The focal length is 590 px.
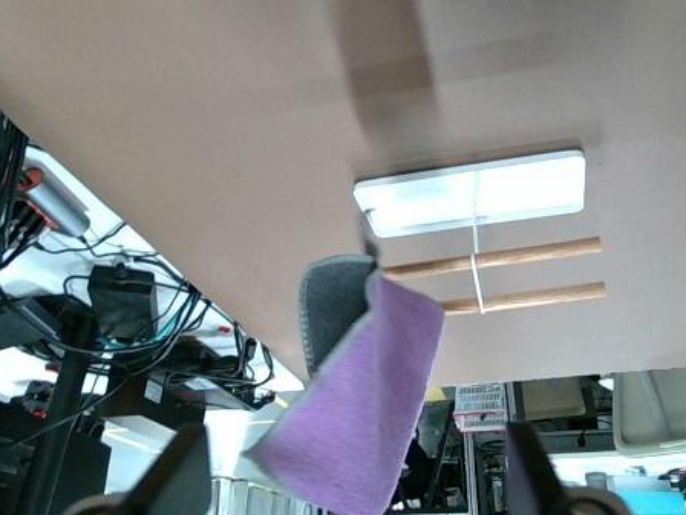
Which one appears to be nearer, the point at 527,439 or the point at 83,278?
the point at 527,439

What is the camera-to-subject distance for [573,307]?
88.1cm

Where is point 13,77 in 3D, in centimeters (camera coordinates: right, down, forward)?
(-27.9, -15.3, 51.9)

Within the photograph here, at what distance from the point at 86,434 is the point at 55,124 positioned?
29.18 inches

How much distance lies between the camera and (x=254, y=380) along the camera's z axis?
1.161 meters

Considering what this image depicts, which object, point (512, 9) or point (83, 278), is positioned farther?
point (83, 278)

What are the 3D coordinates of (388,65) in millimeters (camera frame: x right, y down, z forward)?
(38, -160, 483)

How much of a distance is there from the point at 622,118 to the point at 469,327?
1.657 ft

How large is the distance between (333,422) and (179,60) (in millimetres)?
336

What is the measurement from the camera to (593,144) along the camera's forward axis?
55.4 centimetres

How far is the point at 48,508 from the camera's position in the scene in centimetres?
94.2

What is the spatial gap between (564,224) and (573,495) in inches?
24.25

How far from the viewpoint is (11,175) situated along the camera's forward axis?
600mm

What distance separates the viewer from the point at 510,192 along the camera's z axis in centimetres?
62.7

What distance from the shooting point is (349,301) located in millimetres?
359

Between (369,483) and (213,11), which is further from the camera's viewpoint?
(213,11)

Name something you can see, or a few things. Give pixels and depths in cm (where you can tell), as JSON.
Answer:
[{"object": "rack", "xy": [518, 256]}, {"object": "towel", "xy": [365, 387], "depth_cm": 31.3}]

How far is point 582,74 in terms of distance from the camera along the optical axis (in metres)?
0.477
